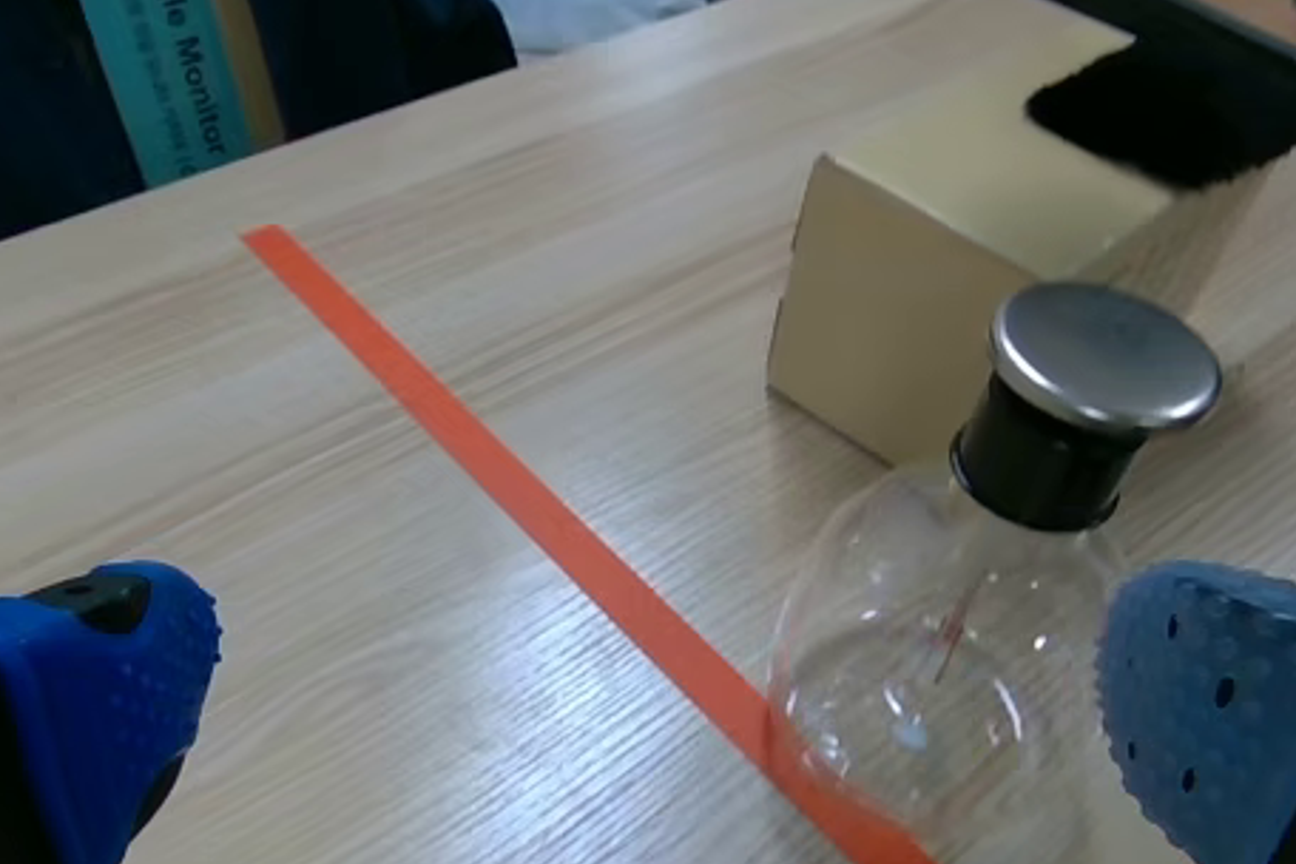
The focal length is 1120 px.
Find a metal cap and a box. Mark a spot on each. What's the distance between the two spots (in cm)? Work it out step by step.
Metal cap: pixel (1104, 359), depth ≈ 23.5 cm
Box: pixel (956, 203), depth ≈ 35.8 cm
Offset in the image plane ≈ 7.4 cm
Depth offset = 35.8 - 23.5 = 12.3 cm
Distance = √(offset in the image plane² + depth offset²) = √(7.4² + 12.3²) = 14.4 cm
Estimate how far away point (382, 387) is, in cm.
44.7
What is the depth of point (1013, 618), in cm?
28.1
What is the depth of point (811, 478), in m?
0.421
